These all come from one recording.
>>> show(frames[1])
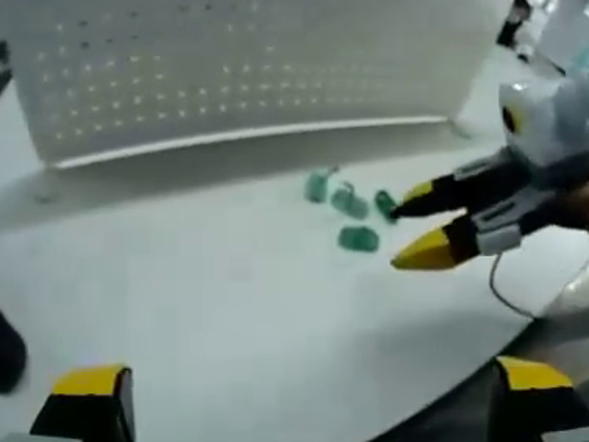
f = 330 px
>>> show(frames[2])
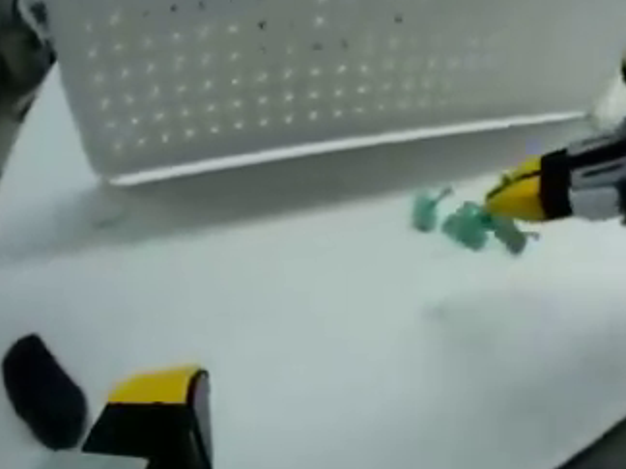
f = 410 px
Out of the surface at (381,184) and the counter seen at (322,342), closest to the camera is the counter seen at (322,342).
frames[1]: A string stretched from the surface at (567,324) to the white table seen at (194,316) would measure 45.3 centimetres.
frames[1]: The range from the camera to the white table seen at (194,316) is 27.3 centimetres.
